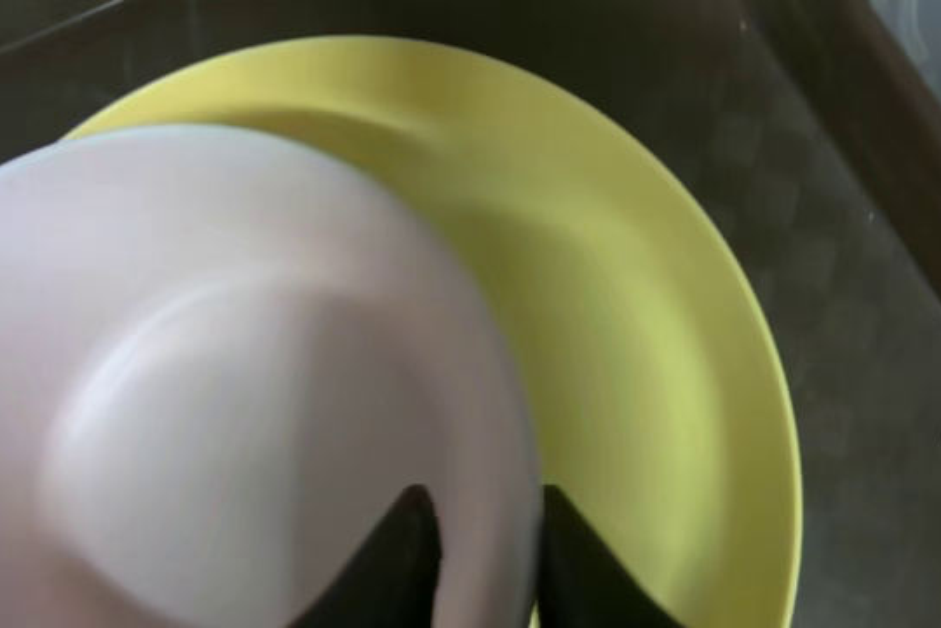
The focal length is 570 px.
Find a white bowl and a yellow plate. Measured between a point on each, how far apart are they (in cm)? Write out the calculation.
White bowl: pixel (211, 356), depth ≈ 11.4 cm
Yellow plate: pixel (582, 236), depth ≈ 13.2 cm
Difference across the image ≈ 8.3 cm
Depth difference = 13.2 - 11.4 = 1.8 cm
Distance = √(difference across the image² + depth difference²) = √(8.3² + 1.8²) = 8.5 cm
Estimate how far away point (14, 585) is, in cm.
10.2
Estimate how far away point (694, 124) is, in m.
0.144
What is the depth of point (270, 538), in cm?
11.0
